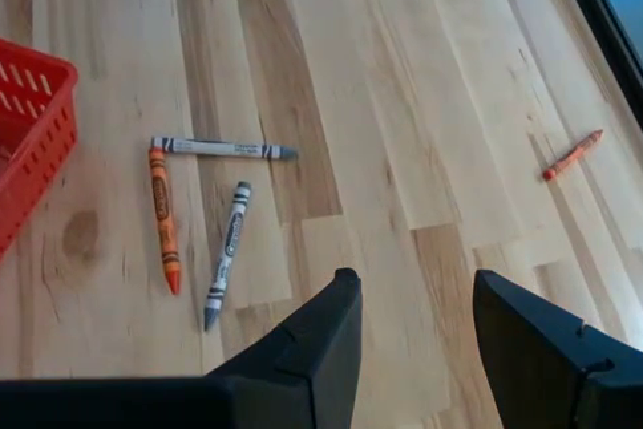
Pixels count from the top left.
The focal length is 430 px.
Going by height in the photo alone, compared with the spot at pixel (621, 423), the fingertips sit higher.
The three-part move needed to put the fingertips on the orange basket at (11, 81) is 8.3 inches to the left, 1.7 inches up and 5.6 inches forward.
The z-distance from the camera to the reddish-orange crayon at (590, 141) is 15.3 inches.
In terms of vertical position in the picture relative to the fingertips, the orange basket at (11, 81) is further up.
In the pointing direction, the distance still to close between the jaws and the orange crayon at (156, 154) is 6.4 inches.
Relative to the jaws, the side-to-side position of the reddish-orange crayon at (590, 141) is 6.9 inches to the right.
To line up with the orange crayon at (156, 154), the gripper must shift left.
